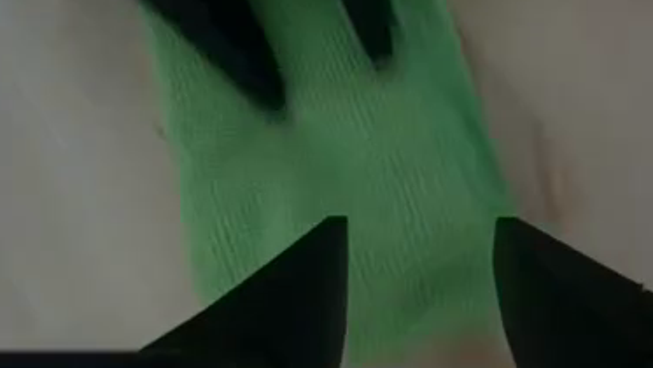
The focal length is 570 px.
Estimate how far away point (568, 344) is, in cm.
7.6
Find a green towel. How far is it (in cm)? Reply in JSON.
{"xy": [373, 155], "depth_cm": 16.7}
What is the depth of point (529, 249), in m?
0.089
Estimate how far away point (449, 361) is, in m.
0.154
